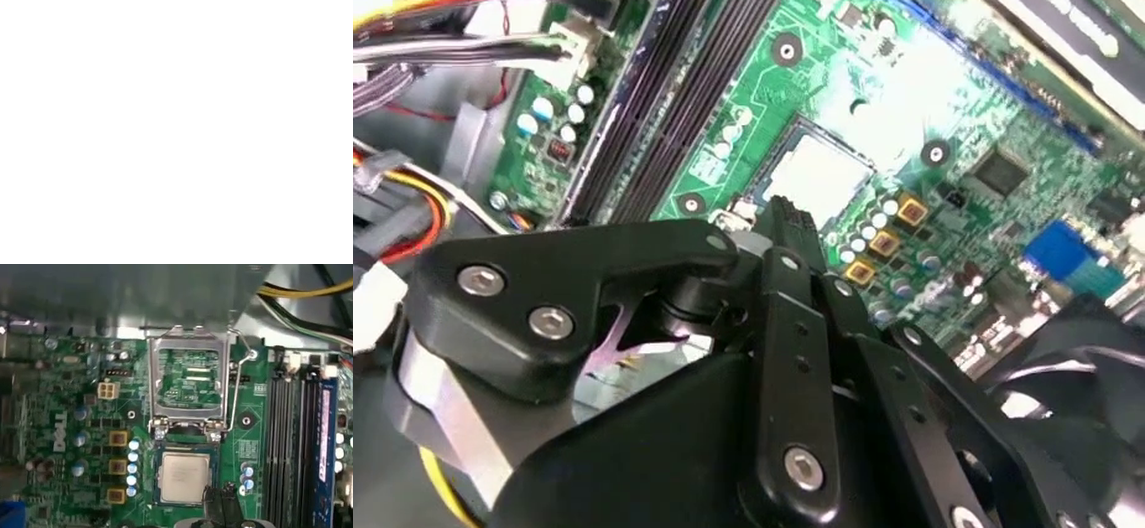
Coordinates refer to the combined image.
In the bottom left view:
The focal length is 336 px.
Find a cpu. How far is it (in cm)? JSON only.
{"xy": [183, 477], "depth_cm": 21.4}
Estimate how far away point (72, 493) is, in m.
0.22
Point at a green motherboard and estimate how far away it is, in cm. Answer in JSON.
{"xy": [67, 418], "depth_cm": 22.0}
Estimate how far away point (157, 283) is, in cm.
11.5
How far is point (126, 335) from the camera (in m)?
0.23
